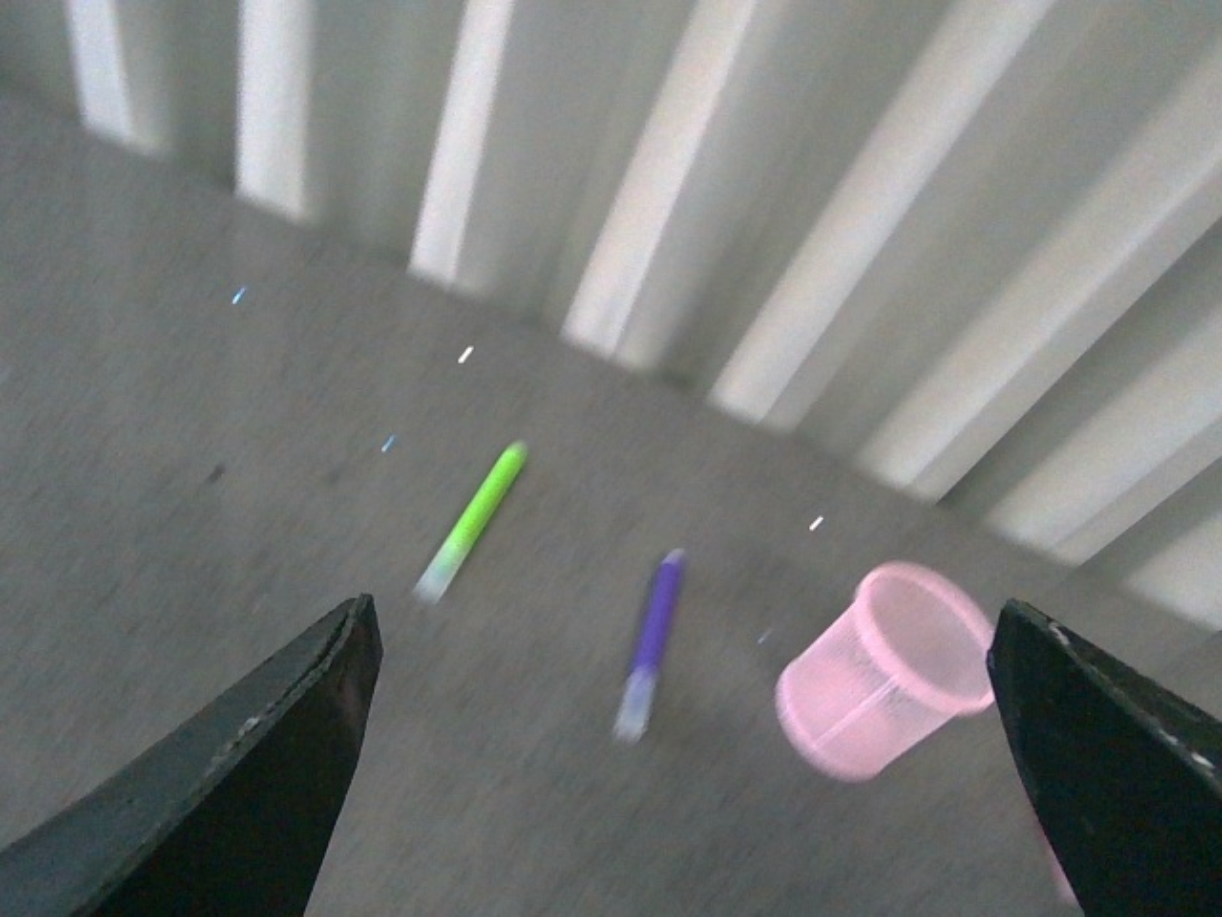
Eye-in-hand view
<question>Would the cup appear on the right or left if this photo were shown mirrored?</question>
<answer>left</answer>
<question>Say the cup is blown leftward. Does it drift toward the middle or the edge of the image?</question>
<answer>the middle</answer>
